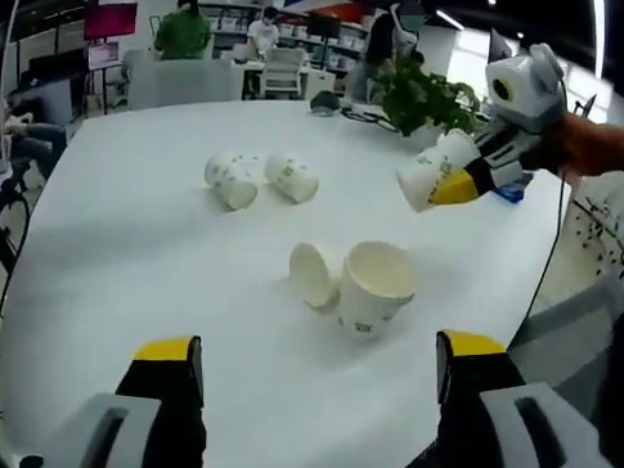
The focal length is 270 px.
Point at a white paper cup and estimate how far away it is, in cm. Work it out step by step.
Location: (288, 175)
Edge pixels: (268, 159), (314, 194)
Size in the image = √((314 - 268)² + (194 - 159)²) = 58 px
Actual size ≈ 10.5 cm
Depth = focal length · actual size / size in the image = 270 · 10.5 / 58 = 48.9 cm
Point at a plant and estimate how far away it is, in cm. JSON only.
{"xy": [417, 98], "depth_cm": 72.6}
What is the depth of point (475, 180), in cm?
22.6
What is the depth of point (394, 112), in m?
0.851
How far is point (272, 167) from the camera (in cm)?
47.9
